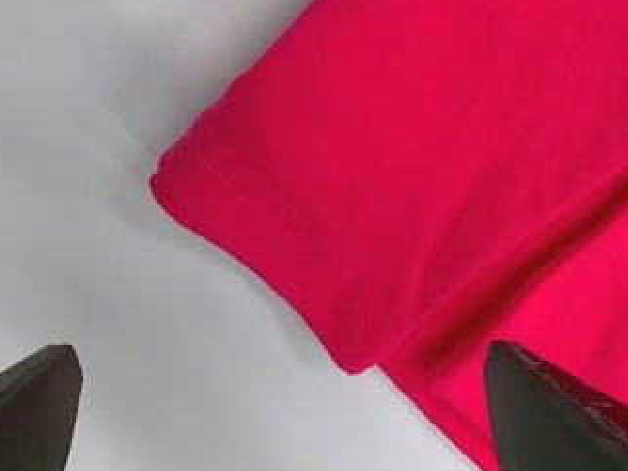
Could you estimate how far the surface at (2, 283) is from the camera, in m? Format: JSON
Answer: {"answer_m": 0.248}
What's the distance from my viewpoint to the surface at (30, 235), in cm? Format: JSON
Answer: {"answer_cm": 24.2}
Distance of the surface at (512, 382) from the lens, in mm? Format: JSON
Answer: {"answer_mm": 133}
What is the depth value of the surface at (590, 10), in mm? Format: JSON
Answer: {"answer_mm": 200}
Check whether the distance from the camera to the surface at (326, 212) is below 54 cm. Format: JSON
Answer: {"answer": true}
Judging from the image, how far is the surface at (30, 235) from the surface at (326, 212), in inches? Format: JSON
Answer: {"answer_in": 3.8}
